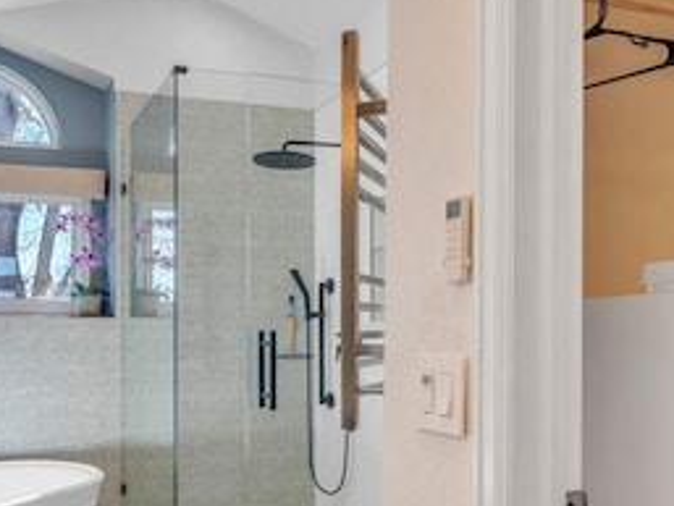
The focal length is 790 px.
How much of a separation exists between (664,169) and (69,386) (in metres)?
2.77

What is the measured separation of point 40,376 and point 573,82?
308 centimetres

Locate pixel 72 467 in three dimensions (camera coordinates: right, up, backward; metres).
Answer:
(-1.18, -0.96, -3.33)

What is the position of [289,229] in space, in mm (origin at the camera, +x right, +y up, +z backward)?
(-229, 100, -3623)

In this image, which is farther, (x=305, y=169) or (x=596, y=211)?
(x=305, y=169)

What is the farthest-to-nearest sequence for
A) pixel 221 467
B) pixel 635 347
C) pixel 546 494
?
1. pixel 221 467
2. pixel 635 347
3. pixel 546 494

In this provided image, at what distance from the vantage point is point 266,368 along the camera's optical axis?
3484 mm

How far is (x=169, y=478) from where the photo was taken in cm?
332

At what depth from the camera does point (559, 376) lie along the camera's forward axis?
115 cm

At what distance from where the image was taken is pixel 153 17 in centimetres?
410

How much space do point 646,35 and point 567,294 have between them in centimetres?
106

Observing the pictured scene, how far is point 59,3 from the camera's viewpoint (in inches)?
154

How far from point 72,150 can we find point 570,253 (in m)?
3.34

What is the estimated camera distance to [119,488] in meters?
3.73

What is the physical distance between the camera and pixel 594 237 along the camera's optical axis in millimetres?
1853

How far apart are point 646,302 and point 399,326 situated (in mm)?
519

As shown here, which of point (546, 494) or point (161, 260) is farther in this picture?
point (161, 260)

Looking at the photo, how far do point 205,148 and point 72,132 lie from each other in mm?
959

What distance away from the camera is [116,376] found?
377cm

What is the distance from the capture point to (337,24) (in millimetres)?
3912

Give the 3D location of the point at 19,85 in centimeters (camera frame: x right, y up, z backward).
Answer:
(-163, 85, -395)

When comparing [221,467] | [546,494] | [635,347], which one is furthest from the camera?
[221,467]
